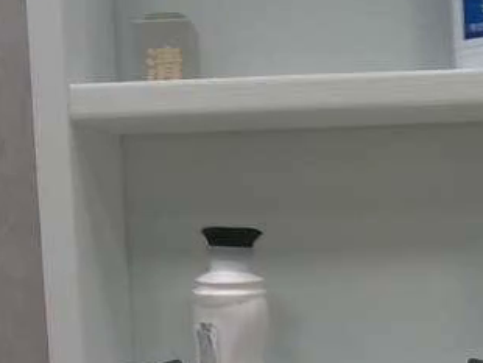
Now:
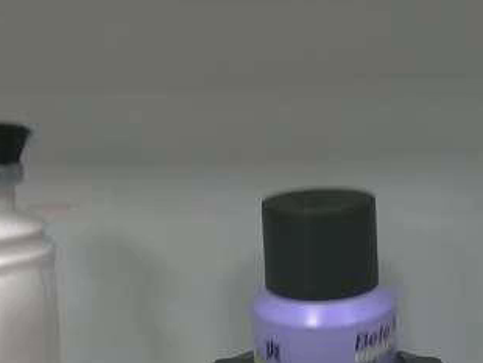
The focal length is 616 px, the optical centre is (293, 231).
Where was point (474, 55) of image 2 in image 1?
[466, 189]
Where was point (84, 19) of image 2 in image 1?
[255, 174]
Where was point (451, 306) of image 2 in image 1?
[463, 332]
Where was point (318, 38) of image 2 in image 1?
[382, 182]
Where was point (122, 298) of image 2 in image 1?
[267, 333]
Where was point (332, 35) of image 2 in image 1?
[390, 180]
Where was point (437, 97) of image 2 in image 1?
[448, 212]
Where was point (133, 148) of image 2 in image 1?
[278, 244]
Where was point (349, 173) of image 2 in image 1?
[401, 255]
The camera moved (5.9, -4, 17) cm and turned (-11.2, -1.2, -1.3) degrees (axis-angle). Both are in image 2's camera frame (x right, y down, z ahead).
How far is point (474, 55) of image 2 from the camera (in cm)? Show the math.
In image 1: (466, 189)
Lens distortion: small
With the camera's turn undone = (466, 189) rotated by (11.2, 1.2, 1.3) degrees = (488, 68)
Parallax in x = 488 − 474 = 14 px
Pixels from centre = 488 − 293 = 195 px
Depth = (focal length × move right − pixels from centre × move ahead) / parallax = (616 × 5.9 − 195 × 17) / 14 = (3634.4 − 3315) / 14 = 319.4 / 14 = 22.8 cm
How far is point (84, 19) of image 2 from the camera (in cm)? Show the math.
In image 1: (255, 174)
Lens distortion: small
With the camera's turn undone = (255, 174) rotated by (11.2, 1.2, 1.3) degrees = (270, 48)
Parallax in x = 270 − 84 = 186 px
Pixels from centre = 270 − 293 = -23 px
Depth = (focal length × move right − pixels from centre × move ahead) / parallax = (616 × 5.9 − (-23) × 17) / 186 = (3634.4 − (-391)) / 186 = 4025.4 / 186 = 21.6 cm
